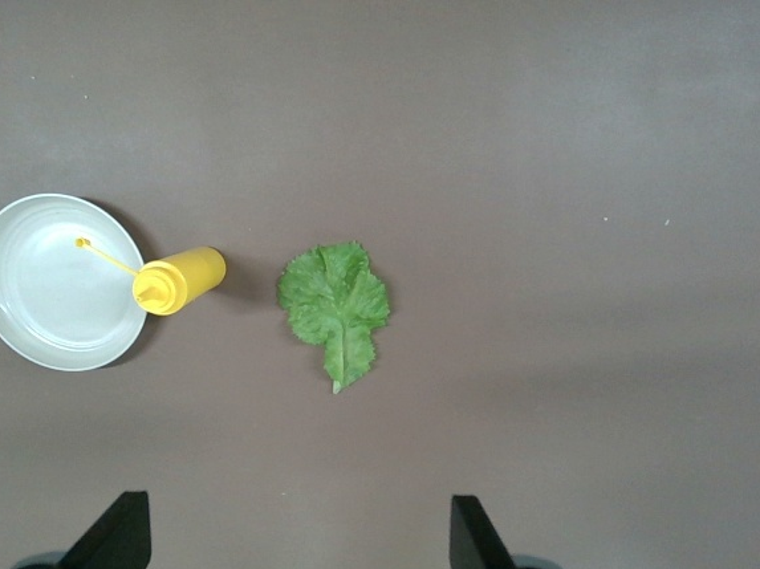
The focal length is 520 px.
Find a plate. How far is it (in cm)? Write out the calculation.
Location: (60, 305)
Edges: (54, 194), (63, 369)
Apparent size = sqrt((63 - 54)^2 + (369 - 194)^2) = 175 px
Physical size ≈ 19.8 cm
Distance = focal length * physical size / apparent size = 520 * 19.8 / 175 = 58.8 cm
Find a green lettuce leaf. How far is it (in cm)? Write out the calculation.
Location: (330, 295)
Edges: (307, 251), (370, 366)
Apparent size = sqrt((370 - 307)^2 + (366 - 251)^2) = 131 px
Physical size ≈ 14.7 cm
Distance = focal length * physical size / apparent size = 520 * 14.7 / 131 = 58.4 cm
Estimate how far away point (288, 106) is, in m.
0.536
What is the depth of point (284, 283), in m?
0.571
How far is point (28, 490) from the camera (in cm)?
65.4
